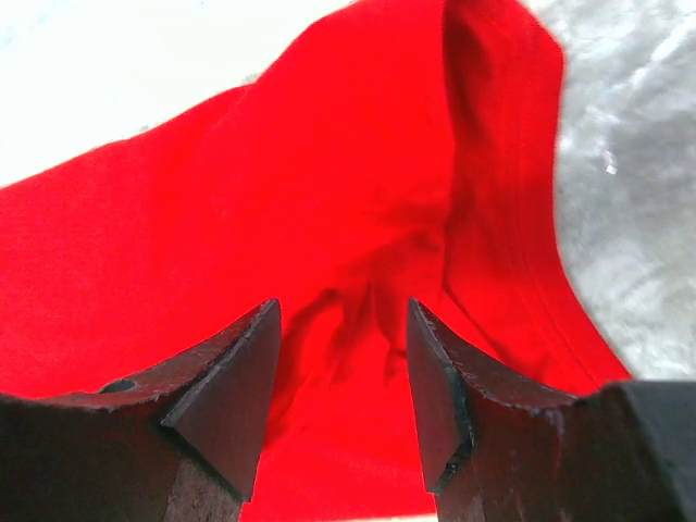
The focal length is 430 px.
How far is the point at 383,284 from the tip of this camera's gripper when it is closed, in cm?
5.0

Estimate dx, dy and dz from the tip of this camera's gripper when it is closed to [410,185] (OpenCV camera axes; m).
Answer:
(0.027, -0.049, 0.027)

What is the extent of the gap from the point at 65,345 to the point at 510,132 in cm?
24.6

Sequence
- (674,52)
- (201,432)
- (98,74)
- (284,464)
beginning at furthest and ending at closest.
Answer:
(284,464)
(98,74)
(674,52)
(201,432)

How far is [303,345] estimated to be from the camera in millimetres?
202

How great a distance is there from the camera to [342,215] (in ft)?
0.61

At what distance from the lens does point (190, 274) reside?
7.97 inches

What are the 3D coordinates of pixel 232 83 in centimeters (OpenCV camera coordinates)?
(-5.4, -7.7, 18.5)

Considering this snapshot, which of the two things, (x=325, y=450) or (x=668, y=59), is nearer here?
(x=668, y=59)

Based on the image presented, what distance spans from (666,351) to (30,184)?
1.023 ft

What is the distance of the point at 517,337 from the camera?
192 millimetres

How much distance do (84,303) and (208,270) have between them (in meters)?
0.08

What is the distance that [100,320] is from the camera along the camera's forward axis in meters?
0.22

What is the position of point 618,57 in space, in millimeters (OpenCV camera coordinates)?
(101, -78, 163)

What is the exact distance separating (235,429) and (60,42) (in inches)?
7.76

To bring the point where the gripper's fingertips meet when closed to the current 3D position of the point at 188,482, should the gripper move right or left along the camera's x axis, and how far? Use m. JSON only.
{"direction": "left", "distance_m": 0.023}

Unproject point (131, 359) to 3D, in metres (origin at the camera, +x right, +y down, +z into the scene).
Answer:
(-0.118, 0.052, 0.221)

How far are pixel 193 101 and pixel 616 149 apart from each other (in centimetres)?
18.1

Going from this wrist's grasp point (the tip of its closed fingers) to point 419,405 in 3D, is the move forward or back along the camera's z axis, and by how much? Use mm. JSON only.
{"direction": "back", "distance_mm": 34}

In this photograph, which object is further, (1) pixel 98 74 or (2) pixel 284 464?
(2) pixel 284 464

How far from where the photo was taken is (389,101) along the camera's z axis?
0.17m

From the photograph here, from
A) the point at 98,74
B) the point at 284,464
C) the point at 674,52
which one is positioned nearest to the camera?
the point at 674,52

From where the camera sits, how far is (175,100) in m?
0.19

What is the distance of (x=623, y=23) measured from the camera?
16.0 centimetres

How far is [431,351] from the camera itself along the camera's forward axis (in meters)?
0.10

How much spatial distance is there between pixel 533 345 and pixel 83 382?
236mm

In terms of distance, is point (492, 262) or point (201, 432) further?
point (492, 262)
